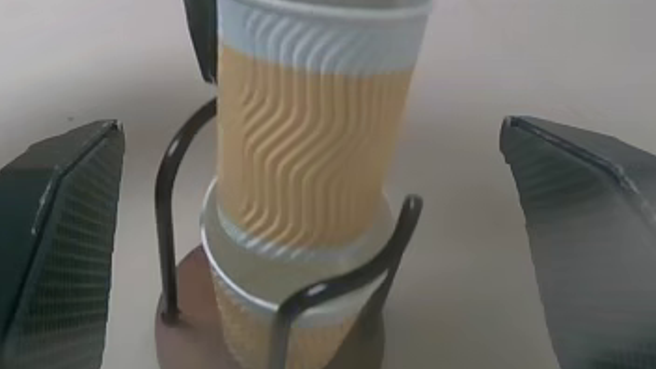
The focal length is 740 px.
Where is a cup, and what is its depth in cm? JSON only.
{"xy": [317, 56], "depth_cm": 20.1}
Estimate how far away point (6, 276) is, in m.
0.07
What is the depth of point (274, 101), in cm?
21.4
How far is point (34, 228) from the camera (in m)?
0.07
